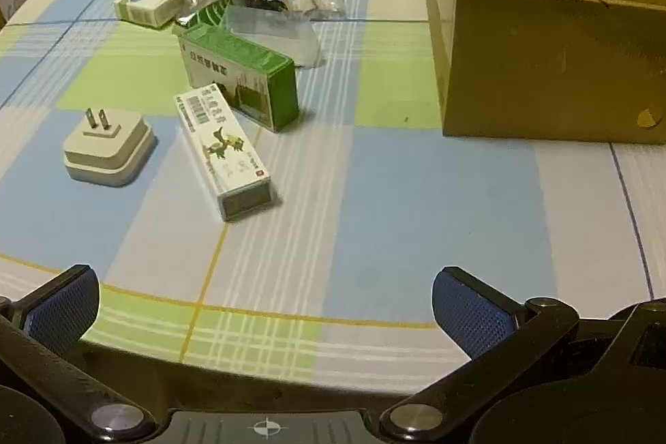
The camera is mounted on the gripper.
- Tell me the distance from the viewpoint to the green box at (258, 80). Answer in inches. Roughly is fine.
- That's 15 inches.
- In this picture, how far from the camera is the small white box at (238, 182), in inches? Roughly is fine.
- About 13 inches from the camera.
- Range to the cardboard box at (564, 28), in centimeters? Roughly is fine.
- Approximately 30 centimeters.
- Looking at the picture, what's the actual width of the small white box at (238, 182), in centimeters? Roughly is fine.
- It's about 4 centimeters across.
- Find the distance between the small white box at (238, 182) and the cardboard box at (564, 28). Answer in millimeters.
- Approximately 248 millimeters.
